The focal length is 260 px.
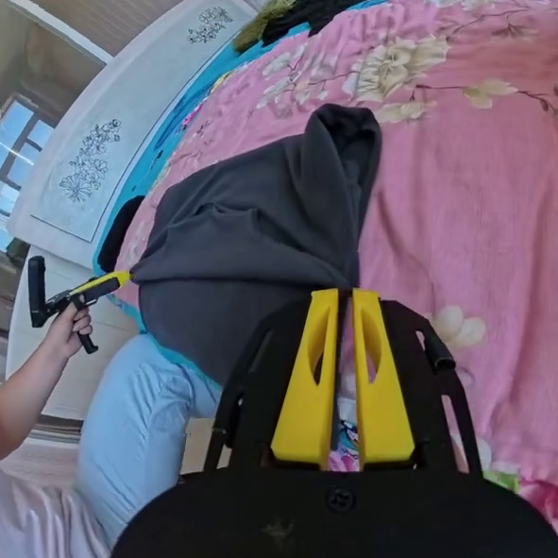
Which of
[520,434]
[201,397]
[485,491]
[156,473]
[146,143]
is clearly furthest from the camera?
[146,143]

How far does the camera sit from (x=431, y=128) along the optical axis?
0.187 m

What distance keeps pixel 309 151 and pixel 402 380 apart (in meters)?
0.221

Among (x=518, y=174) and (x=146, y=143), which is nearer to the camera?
(x=518, y=174)

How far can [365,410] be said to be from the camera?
0.064m

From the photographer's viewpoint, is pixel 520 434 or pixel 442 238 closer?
pixel 520 434

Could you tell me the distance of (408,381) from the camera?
0.068 m

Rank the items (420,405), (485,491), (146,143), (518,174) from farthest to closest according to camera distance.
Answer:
(146,143), (518,174), (420,405), (485,491)

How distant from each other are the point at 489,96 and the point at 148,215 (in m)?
0.690

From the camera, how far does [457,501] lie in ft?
0.108

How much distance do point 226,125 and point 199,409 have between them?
1.989 ft

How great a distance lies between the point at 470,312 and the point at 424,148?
0.144 m

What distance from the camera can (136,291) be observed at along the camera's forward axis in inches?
21.96

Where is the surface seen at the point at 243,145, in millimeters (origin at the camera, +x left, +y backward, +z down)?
(70, -432, -227)

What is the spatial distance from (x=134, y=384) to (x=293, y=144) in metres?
0.472

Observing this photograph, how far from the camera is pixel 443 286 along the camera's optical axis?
5.58 inches

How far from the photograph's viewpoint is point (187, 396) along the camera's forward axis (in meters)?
0.499

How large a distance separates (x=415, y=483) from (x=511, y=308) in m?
0.131

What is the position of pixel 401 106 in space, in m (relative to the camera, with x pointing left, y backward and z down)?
(-0.119, -0.226, -0.186)

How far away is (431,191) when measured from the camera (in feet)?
0.548

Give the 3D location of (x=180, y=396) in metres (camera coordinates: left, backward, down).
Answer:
(0.204, -0.490, 0.225)

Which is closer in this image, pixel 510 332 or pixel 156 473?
pixel 510 332

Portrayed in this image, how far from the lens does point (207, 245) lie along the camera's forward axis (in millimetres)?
339
